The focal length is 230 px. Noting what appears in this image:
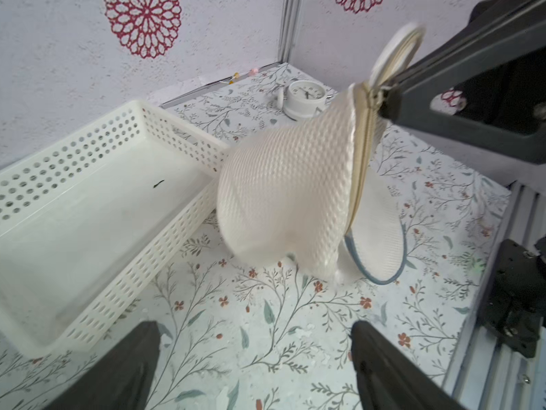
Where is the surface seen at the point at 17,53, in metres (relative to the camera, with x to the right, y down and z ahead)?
(-0.437, -0.244, 0.360)

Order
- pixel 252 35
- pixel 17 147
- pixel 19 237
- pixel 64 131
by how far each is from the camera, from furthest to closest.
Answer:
pixel 252 35 > pixel 64 131 > pixel 17 147 > pixel 19 237

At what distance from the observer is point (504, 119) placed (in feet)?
0.40

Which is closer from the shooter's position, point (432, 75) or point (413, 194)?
point (432, 75)

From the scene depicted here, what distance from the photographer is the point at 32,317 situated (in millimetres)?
250

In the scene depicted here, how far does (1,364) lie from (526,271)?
0.77 metres

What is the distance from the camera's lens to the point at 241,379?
11.00 inches

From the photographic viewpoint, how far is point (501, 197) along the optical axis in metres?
0.56

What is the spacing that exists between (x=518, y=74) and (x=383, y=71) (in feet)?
0.20

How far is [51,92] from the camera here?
1.374 ft

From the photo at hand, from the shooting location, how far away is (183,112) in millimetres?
544

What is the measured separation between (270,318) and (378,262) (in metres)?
0.17

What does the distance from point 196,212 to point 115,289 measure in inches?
5.40

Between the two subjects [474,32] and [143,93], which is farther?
[143,93]

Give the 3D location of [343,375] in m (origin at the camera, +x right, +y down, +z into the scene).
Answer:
(0.090, 0.205, 0.303)

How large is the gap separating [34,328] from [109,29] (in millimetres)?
499

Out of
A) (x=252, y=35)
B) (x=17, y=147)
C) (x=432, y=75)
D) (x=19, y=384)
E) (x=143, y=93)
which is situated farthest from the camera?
(x=252, y=35)

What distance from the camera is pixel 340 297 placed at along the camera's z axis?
1.181 feet

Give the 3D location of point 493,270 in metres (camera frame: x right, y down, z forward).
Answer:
(0.385, 0.106, 0.430)

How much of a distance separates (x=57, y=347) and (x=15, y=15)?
479 mm

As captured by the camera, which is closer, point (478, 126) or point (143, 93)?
point (478, 126)

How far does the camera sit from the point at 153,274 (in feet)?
1.03

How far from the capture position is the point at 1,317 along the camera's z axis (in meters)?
0.21
